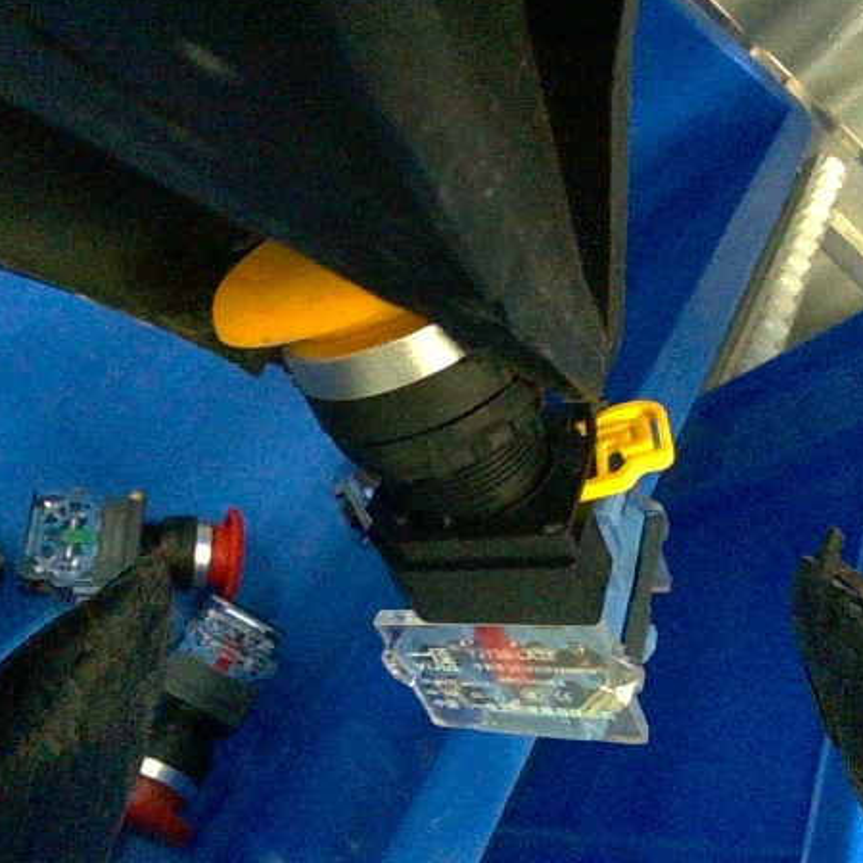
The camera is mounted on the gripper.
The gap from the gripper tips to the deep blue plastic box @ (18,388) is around 27.9 cm.
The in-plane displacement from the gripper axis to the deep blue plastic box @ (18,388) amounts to 17.3 cm left and 8.0 cm down.
